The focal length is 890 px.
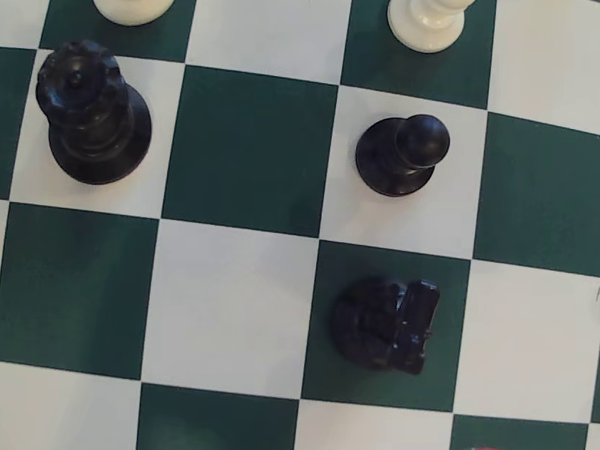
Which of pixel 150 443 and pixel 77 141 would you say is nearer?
pixel 77 141

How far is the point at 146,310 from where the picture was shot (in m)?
0.20

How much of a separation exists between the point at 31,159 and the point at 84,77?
2.16 inches

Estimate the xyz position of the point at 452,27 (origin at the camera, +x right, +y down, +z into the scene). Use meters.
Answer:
(0.036, -0.048, 0.206)

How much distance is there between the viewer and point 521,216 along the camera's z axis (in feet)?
0.69

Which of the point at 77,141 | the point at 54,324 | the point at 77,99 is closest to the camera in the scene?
the point at 77,99

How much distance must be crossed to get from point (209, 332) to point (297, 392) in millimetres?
25

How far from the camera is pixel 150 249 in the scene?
19.9cm

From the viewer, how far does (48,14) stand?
19.9 cm

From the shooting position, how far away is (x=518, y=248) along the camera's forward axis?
8.31 inches

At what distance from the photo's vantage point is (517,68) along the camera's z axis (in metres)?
0.21

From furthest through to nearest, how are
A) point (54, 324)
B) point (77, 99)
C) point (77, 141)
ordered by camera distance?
1. point (54, 324)
2. point (77, 141)
3. point (77, 99)

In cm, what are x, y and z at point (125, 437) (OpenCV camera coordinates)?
(-4.1, 4.8, 19.5)

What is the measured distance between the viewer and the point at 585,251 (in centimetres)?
21.4

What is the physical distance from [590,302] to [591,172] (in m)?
0.03

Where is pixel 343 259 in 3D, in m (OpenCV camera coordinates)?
(0.010, 0.008, 0.205)

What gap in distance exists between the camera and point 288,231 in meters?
0.20

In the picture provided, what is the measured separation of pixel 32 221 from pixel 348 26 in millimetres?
88

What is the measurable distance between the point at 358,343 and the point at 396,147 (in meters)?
0.04

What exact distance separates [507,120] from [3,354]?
0.438 feet

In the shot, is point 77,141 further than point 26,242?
No

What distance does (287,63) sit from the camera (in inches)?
8.13
